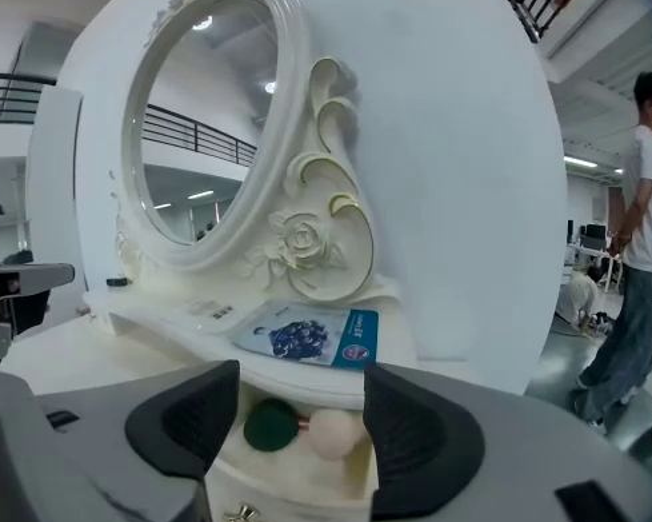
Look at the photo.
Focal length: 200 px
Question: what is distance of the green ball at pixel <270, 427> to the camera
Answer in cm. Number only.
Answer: 15.9

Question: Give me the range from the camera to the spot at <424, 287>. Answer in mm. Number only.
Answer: 253

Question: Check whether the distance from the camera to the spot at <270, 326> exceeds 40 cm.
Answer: Nope.

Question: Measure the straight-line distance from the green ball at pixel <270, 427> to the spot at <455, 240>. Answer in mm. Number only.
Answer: 298

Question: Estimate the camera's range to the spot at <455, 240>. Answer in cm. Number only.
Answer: 23.9

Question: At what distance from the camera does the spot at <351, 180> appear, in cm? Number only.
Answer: 22.0

